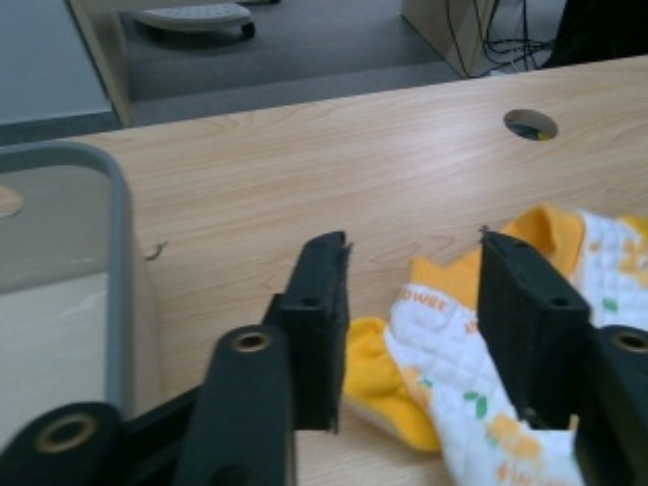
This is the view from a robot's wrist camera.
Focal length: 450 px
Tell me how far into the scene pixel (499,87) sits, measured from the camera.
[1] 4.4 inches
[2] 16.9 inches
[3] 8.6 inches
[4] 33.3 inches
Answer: [2] 16.9 inches
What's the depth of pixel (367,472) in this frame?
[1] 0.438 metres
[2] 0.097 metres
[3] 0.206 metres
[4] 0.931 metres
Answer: [3] 0.206 metres
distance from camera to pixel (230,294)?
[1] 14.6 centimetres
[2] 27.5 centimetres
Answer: [2] 27.5 centimetres
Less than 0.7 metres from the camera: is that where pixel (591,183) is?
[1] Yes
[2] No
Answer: [1] Yes
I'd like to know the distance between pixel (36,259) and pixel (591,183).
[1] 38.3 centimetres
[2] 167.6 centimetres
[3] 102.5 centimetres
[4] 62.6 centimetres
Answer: [1] 38.3 centimetres
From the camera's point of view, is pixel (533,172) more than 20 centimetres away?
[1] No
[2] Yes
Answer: [2] Yes
